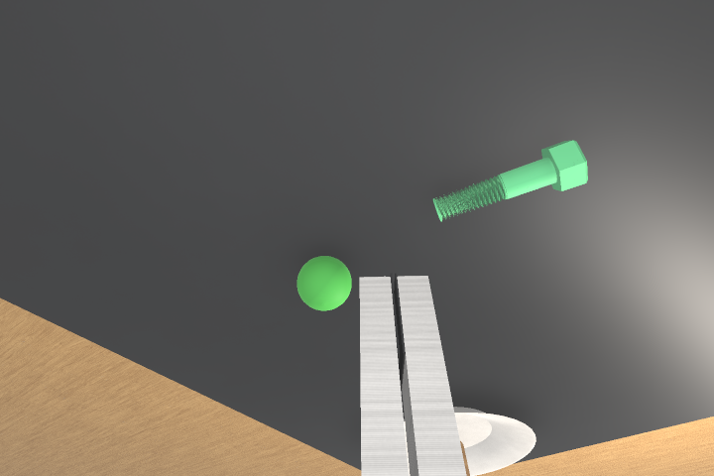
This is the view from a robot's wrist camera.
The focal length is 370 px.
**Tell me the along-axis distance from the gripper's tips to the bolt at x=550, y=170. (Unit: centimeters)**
4 centimeters

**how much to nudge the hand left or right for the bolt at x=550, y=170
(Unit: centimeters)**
right 7 centimeters

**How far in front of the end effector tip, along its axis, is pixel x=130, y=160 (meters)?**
0.05 meters

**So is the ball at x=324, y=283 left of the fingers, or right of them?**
left

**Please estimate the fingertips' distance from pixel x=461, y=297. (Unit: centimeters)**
10 centimeters

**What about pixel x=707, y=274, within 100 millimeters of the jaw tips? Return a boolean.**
false

